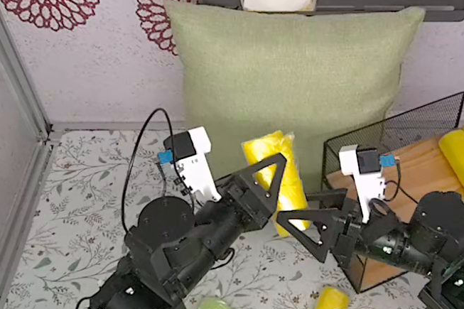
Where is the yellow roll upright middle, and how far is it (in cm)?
(327, 308), 90.9 cm
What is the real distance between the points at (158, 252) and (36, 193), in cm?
73.5
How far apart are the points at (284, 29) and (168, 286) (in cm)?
49.7
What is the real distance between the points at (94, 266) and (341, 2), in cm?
66.9
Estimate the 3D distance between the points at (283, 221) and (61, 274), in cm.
54.8
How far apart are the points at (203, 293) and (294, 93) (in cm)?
39.9
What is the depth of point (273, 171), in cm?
66.3
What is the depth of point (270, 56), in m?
0.870
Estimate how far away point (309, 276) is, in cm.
99.1
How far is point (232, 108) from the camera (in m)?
0.908
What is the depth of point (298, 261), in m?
1.012
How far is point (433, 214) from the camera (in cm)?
57.7
